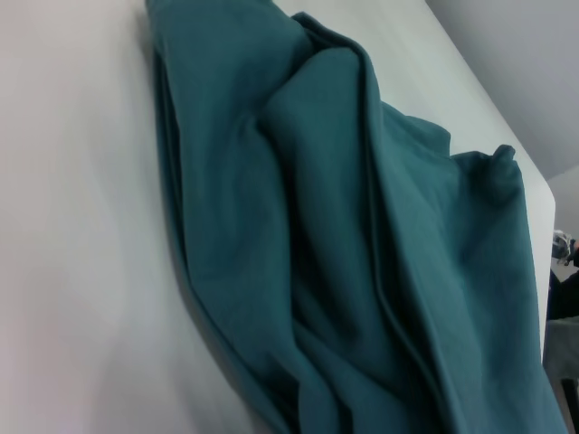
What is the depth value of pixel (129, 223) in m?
0.196 m

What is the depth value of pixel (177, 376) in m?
0.182 m

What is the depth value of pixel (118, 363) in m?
0.169 m

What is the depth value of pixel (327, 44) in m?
0.248 m

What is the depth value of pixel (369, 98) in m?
0.222 m

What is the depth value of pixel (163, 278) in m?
0.196 m

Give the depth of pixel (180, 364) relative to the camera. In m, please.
0.184 m

